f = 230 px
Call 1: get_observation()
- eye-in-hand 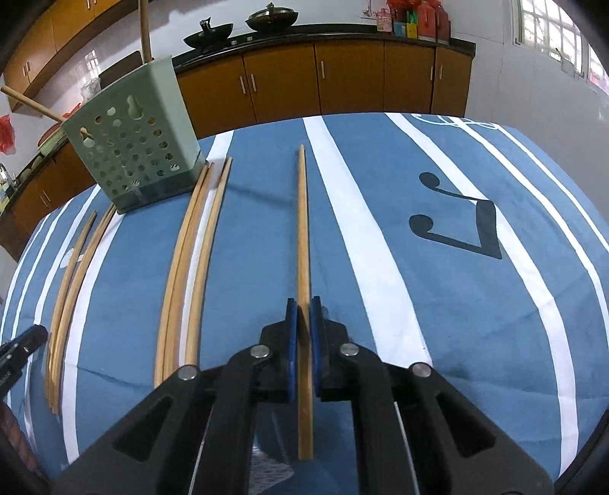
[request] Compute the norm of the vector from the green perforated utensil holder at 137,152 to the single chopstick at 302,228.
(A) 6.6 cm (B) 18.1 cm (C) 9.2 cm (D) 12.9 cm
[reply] (B)
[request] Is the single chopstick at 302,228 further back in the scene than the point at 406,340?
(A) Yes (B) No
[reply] (A)
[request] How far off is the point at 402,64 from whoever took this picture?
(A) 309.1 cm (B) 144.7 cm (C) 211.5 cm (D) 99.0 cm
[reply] (D)
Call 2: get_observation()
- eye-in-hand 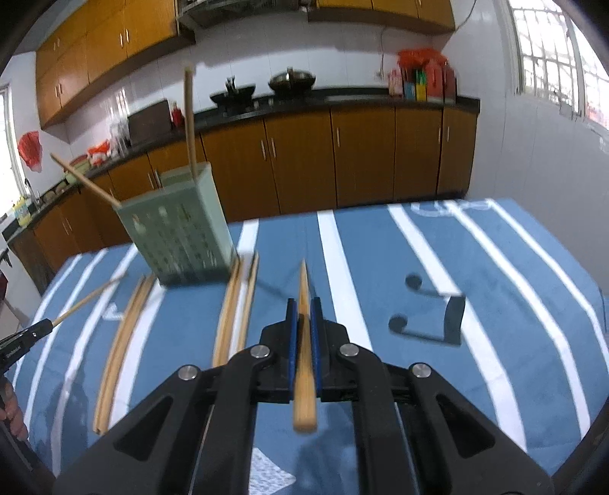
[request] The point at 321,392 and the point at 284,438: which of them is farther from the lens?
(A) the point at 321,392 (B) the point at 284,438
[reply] (B)
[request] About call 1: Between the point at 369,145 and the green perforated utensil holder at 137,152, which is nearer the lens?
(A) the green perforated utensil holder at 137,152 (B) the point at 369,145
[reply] (A)
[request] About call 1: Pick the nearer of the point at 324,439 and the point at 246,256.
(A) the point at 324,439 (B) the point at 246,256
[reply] (A)
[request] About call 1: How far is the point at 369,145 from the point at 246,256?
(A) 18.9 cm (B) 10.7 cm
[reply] (A)
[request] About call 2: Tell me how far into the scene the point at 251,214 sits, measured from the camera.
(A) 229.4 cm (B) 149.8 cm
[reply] (B)
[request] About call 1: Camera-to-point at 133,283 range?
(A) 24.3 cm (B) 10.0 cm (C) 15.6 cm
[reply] (C)
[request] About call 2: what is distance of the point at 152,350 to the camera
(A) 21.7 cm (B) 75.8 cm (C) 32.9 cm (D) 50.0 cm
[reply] (A)
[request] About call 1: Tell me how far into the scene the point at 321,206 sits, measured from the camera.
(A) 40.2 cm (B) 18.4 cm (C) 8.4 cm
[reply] (B)
